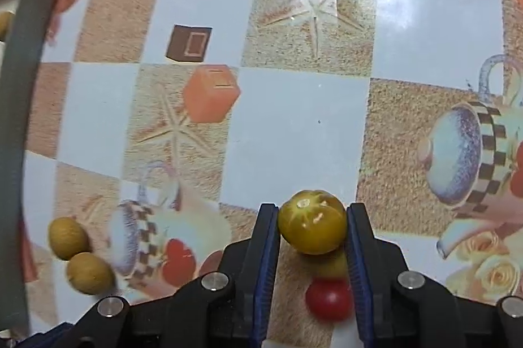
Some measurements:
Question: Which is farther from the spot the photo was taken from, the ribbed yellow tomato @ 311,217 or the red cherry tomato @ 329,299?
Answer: the red cherry tomato

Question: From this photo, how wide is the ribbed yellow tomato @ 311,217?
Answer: 0.022 m

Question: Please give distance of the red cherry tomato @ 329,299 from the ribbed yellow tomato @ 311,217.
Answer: 0.048 m

